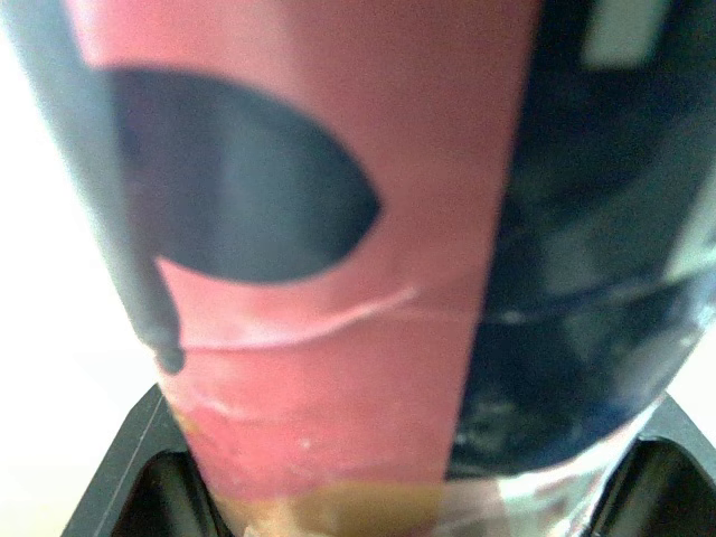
Question: In this picture, how far from the camera is the spot at pixel (630,486)? Answer in inches. Tell me briefly.
Answer: Relative to the camera, the spot at pixel (630,486) sits at a depth of 2.6 inches.

Question: In this picture, how far from the camera is the spot at pixel (196,505)? Answer in inches. Tell me briefly.
Answer: Relative to the camera, the spot at pixel (196,505) sits at a depth of 2.7 inches.

Question: In this picture, how far from the camera is the spot at pixel (497,60)? Answer in inches. Tell me briefly.
Answer: Relative to the camera, the spot at pixel (497,60) sits at a depth of 1.4 inches.

Question: In this picture, how far from the camera is the spot at pixel (223,245)? Answer in inches. Tell me briefly.
Answer: Relative to the camera, the spot at pixel (223,245) sits at a depth of 1.8 inches.

Question: In this picture, how far from the camera is the spot at pixel (329,21)? Answer in inches. Tell me briefly.
Answer: Relative to the camera, the spot at pixel (329,21) sits at a depth of 1.4 inches.

